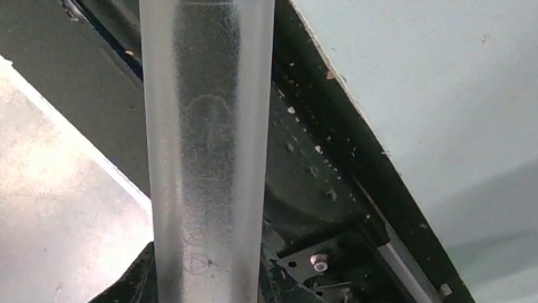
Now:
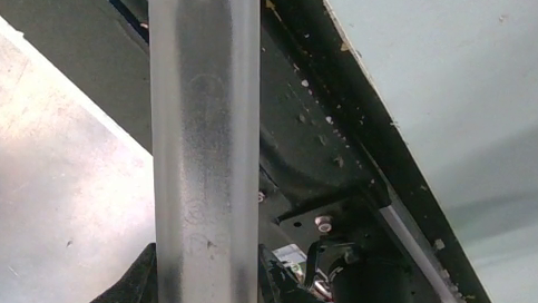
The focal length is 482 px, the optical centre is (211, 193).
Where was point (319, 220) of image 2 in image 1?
[314, 258]
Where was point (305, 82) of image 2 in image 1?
[292, 110]
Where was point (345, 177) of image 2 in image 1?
[339, 212]
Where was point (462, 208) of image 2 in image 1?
[465, 247]
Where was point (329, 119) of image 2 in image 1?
[318, 149]
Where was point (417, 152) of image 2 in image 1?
[411, 183]
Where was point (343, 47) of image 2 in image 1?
[329, 75]
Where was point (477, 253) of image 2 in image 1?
[486, 298]
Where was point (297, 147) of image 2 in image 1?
[288, 179]
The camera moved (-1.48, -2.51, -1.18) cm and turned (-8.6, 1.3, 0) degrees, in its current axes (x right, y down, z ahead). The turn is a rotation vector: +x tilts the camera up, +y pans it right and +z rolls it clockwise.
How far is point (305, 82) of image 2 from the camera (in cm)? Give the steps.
In image 1: (292, 110)
Lens distortion: small
With the camera's turn undone = (292, 110) rotated by (8.6, -1.3, 0) degrees = (284, 33)
Parallax in y = 33 - 82 = -49 px
Pixels from centre = 33 - 193 = -160 px
Depth = (focal length * move down - pixels from centre * move ahead) / parallax = (482 * (-2.51) - (-160) * (-1.18)) / (-49) = (-1209.82 - 188.8) / (-49) = -1398.62 / (-49) = 28.5 cm
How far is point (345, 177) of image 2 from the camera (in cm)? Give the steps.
In image 1: (339, 212)
Lens distortion: small
With the camera's turn undone = (339, 212) rotated by (8.6, -1.3, 0) degrees = (328, 140)
Parallax in y = 140 - 177 = -37 px
Pixels from centre = 140 - 193 = -53 px
Depth = (focal length * move down - pixels from centre * move ahead) / parallax = (482 * (-2.51) - (-53) * (-1.18)) / (-37) = (-1209.82 - 62.54) / (-37) = -1272.36 / (-37) = 34.4 cm
